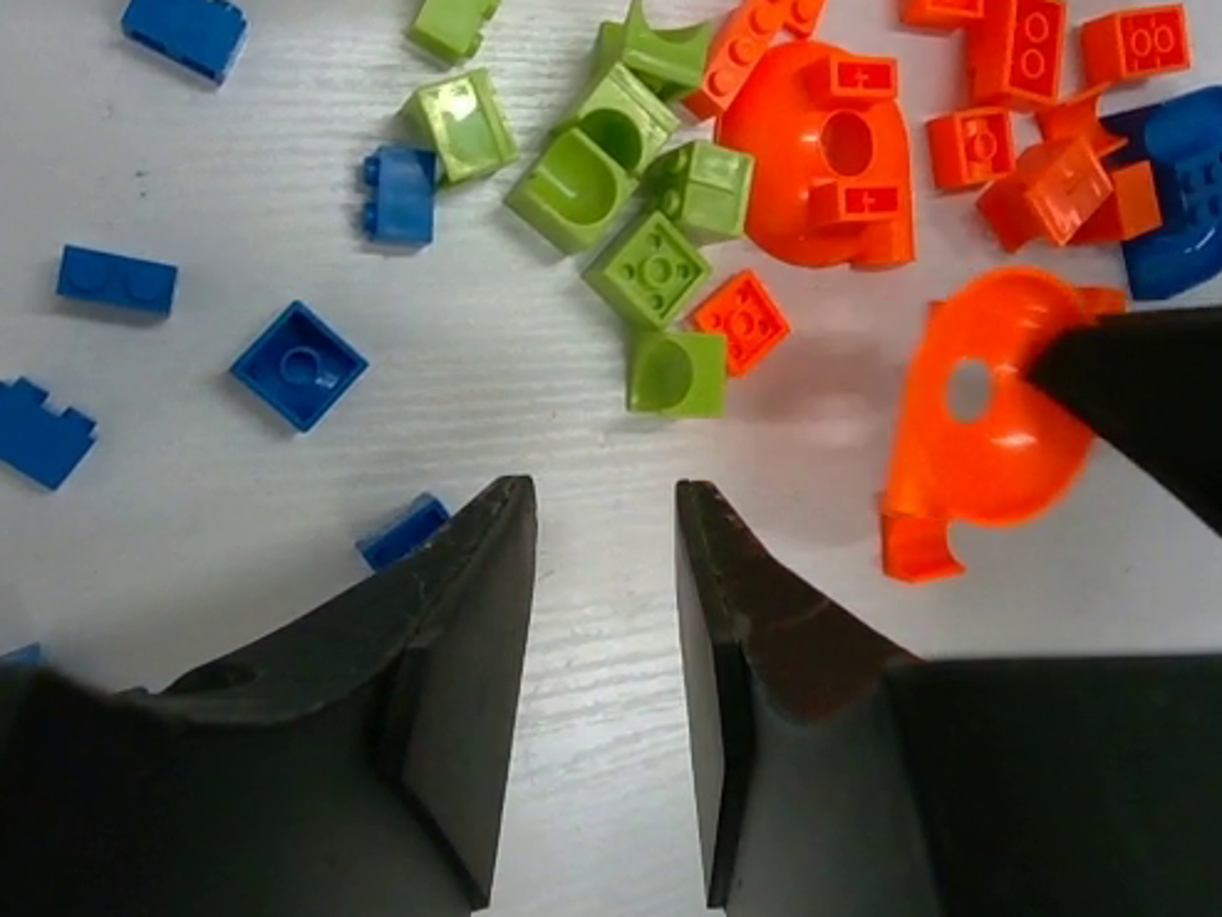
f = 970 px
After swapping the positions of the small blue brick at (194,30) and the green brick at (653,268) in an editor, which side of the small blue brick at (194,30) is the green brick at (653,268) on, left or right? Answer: left
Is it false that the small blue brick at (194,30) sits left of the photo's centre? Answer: no
